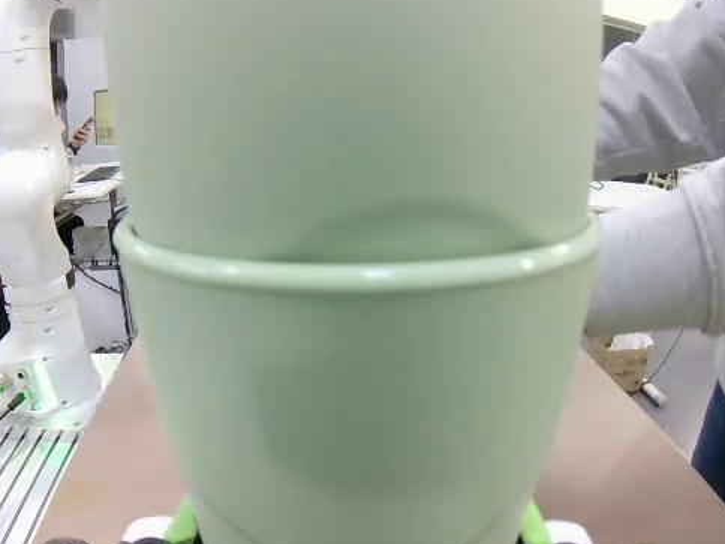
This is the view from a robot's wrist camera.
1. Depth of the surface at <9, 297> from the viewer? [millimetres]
687 mm
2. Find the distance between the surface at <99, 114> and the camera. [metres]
3.038 m
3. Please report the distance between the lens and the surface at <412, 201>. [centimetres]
5.5 cm
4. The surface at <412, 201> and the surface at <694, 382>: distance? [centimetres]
303.5 cm
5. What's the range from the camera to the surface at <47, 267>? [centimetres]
68.6 cm
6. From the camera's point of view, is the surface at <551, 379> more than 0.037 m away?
yes
